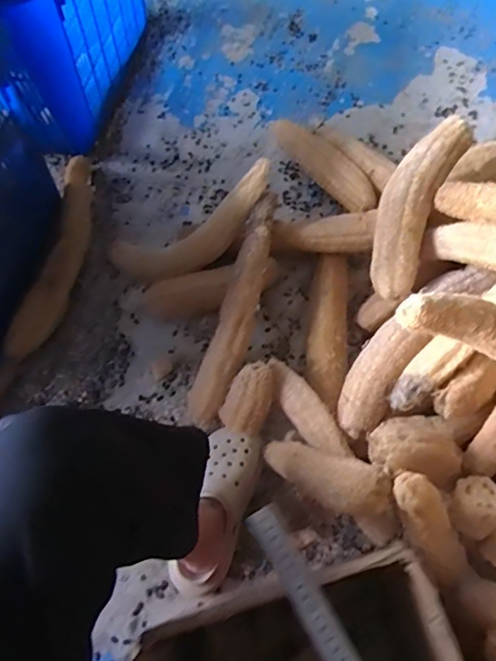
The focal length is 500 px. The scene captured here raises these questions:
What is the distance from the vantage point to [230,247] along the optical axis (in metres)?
0.925

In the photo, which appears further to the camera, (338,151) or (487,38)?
(487,38)

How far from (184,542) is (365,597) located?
27.7 centimetres

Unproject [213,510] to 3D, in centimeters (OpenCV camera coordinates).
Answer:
(-4.9, 26.0, 72.9)

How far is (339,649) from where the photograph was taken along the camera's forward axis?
0.463 m

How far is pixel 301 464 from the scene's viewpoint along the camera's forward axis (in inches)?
27.59

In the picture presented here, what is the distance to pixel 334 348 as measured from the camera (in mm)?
851

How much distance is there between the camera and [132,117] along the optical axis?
3.842ft

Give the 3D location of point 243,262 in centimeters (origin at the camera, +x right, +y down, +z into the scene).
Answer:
(-0.7, -11.4, 84.9)

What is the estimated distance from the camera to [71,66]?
3.177ft

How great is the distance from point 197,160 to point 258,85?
25.8cm

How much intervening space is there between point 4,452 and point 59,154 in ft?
2.914

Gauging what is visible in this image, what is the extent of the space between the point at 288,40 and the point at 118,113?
46.7 cm

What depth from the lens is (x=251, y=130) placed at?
3.782ft

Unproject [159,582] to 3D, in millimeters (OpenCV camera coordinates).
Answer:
(-136, 388, 779)

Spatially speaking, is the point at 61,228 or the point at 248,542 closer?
the point at 248,542

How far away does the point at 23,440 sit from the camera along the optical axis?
16.44 inches

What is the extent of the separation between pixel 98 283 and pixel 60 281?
0.070 m

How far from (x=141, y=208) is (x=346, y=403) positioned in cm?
60.7

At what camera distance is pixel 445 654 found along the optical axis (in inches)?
18.19

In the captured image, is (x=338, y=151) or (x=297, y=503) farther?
(x=338, y=151)

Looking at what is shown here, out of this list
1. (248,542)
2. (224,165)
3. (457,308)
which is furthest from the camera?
(224,165)

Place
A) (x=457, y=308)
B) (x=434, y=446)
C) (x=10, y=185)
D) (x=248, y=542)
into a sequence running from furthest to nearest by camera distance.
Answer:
(x=10, y=185)
(x=248, y=542)
(x=434, y=446)
(x=457, y=308)
